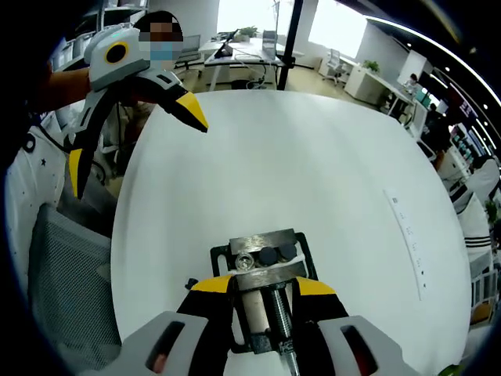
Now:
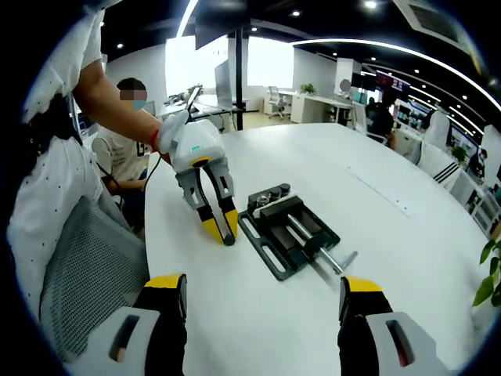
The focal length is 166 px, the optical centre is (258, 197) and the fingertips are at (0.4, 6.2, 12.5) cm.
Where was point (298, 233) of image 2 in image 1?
[274, 319]
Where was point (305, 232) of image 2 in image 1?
[283, 327]
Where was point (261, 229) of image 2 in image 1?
[232, 293]
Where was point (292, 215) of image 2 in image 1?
[277, 291]
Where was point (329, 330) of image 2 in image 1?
out of view
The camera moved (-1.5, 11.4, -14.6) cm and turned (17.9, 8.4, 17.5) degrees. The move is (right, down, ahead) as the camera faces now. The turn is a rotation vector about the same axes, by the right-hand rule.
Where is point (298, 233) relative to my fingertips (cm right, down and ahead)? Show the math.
Match in image 1: (274, 319)
Lens distortion: too large to triangulate
Depth by eye ≈ 25.4 cm
Right of the camera ≈ 6.4 cm
Down from the camera ≈ 5.6 cm
From the fingertips = (right, down, depth) − fingertips = (6.4, 5.6, 25.4) − (0.4, 6.2, 12.5) = (6.0, -0.6, 12.9) cm
Between the fingers? no
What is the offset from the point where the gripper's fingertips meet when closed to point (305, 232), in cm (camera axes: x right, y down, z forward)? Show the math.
Match in image 1: (283, 327)
Lens distortion: too large to triangulate
Depth by eye ≈ 24.4 cm
Right of the camera ≈ 7.2 cm
Down from the camera ≈ 5.3 cm
From the fingertips = (right, down, depth) − fingertips = (7.2, 5.3, 24.4) − (0.4, 6.2, 12.5) = (6.8, -0.9, 11.9) cm
Between the fingers? no
